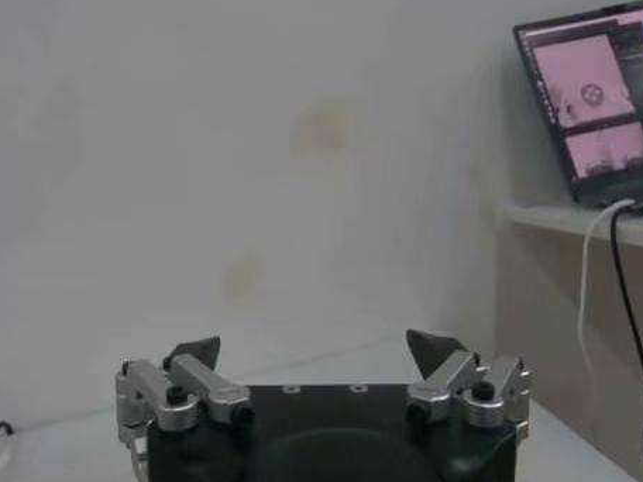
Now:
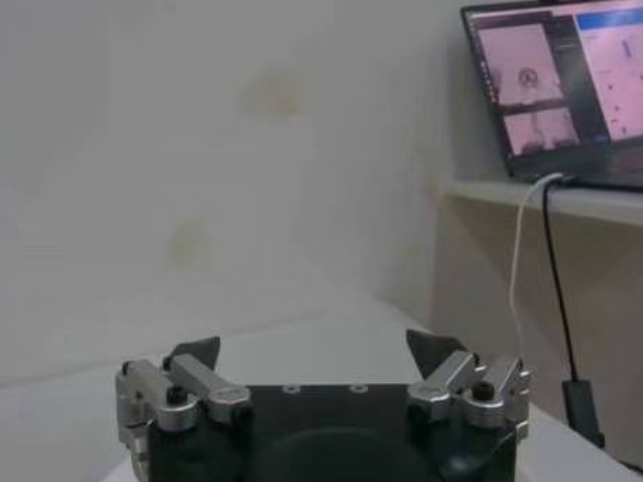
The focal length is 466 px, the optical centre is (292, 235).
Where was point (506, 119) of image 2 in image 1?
[568, 140]
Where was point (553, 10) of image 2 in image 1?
[619, 19]
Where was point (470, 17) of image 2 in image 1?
[524, 36]
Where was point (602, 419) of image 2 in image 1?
out of view
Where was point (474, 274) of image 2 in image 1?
[542, 301]
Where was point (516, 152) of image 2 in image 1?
[581, 175]
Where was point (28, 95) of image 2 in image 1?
[95, 148]
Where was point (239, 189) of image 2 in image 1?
[291, 225]
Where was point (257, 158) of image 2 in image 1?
[308, 194]
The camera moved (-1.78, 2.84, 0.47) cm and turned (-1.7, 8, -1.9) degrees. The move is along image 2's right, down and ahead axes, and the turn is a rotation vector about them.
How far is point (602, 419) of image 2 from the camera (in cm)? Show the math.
Same point in image 1: out of view, so can't triangulate
Depth by eye ≈ 84.1 cm
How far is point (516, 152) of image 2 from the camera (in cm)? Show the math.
Same point in image 1: (581, 175)
Lens distortion: small
With the camera's turn undone = (581, 175) rotated by (1.7, -8, 1.9) degrees = (500, 174)
Shift in y = 174 − 152 = 22 px
Pixels from centre = 174 − 235 = -61 px
Depth = (focal length × move down − pixels from centre × move ahead) / shift = (466 × 2.84 − (-61) × 0.47) / 22 = (1323.44 − (-28.67)) / 22 = 1352.11 / 22 = 61.5 cm
